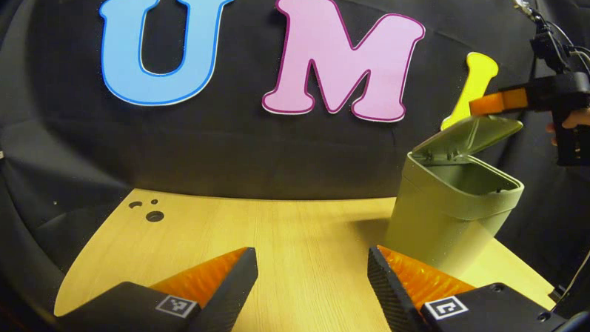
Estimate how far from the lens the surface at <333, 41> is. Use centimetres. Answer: 42.5 centimetres
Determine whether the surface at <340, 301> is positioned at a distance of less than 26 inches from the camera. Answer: yes
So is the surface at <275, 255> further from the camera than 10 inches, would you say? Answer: yes
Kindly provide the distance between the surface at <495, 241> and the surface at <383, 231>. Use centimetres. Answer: 39.3 centimetres
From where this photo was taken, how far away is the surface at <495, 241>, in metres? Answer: 0.507 metres
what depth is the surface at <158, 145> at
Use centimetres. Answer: 51.2 centimetres
